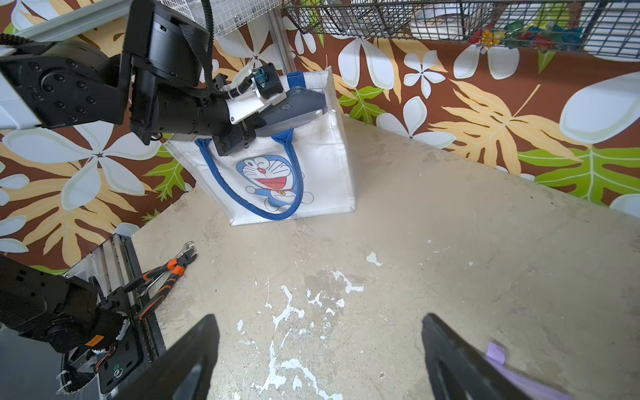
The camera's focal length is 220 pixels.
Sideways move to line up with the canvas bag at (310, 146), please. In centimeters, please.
left by 1.7
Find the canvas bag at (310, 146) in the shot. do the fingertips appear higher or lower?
lower
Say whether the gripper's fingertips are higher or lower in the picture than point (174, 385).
higher
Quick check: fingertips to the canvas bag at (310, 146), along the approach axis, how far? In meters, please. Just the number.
0.313
